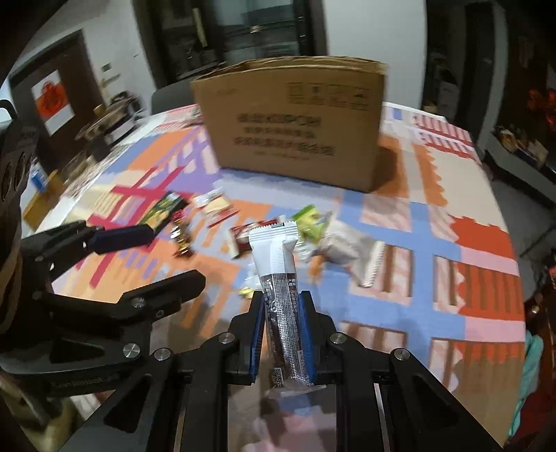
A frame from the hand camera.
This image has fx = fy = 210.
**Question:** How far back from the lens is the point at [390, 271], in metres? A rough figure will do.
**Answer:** 0.18

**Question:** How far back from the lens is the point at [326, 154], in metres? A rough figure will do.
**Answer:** 0.23

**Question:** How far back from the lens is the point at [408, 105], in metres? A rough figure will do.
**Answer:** 0.98

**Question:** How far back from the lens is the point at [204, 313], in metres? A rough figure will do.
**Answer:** 0.18

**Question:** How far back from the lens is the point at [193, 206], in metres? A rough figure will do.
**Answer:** 0.28

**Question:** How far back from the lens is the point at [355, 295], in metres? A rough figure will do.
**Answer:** 0.18

